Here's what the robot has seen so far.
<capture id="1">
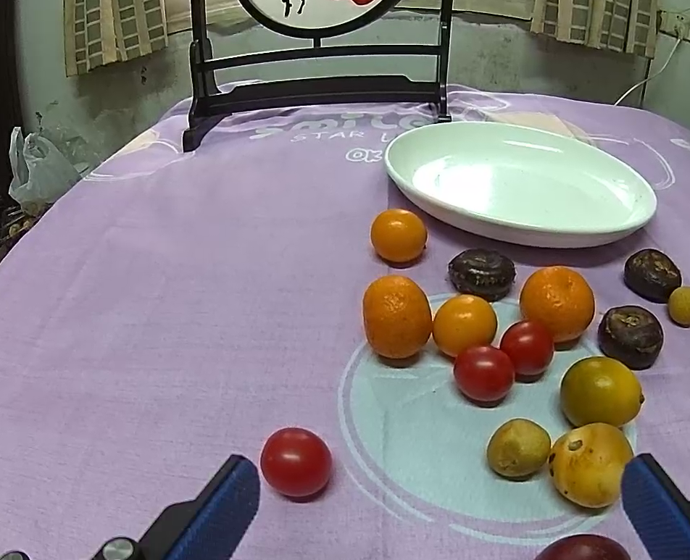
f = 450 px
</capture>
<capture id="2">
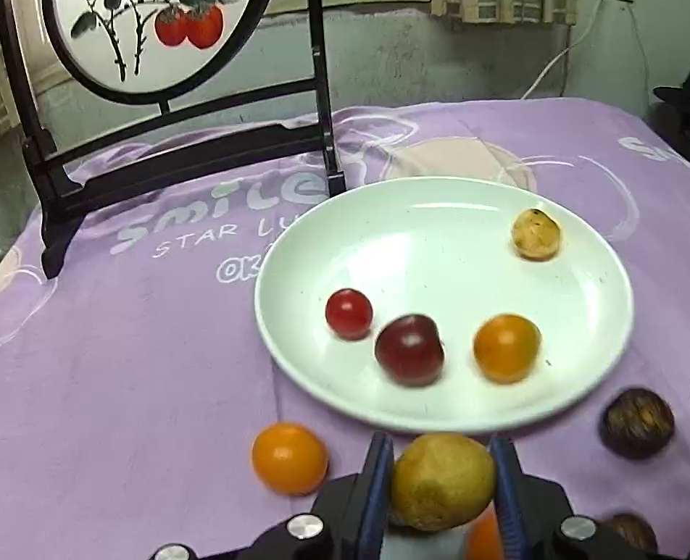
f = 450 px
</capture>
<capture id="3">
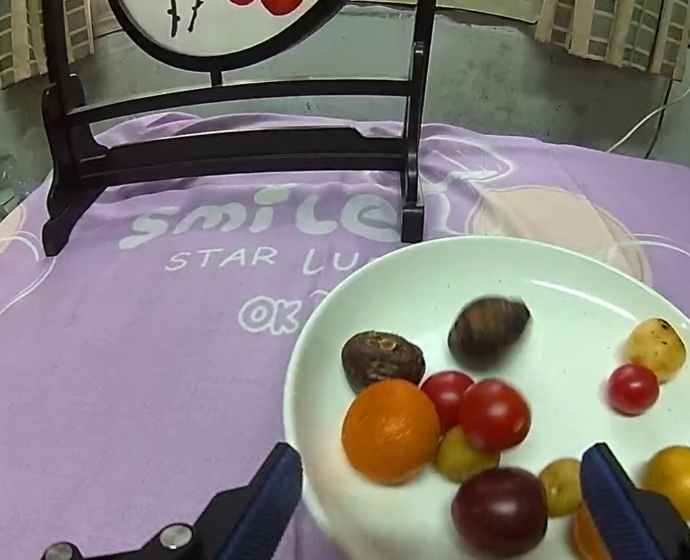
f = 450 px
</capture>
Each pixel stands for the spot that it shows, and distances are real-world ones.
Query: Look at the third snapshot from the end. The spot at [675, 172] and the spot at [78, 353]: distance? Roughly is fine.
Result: 63cm
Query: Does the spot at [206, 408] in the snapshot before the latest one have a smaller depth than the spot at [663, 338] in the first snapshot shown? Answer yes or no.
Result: no
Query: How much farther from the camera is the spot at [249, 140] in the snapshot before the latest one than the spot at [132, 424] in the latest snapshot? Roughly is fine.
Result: 25cm
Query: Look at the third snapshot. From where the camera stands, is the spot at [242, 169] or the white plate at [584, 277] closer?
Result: the white plate at [584, 277]
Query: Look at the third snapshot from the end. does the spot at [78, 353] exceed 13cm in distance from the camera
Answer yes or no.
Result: yes
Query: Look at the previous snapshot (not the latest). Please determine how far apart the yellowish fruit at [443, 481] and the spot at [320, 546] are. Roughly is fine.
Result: 4cm
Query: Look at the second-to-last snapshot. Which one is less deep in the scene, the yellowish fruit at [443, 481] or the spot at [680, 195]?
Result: the yellowish fruit at [443, 481]
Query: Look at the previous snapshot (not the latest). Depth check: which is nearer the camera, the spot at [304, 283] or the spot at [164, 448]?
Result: the spot at [164, 448]
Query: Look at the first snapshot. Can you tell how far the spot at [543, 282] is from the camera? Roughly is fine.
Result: 23cm
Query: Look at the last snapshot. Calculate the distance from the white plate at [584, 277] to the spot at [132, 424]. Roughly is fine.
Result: 29cm
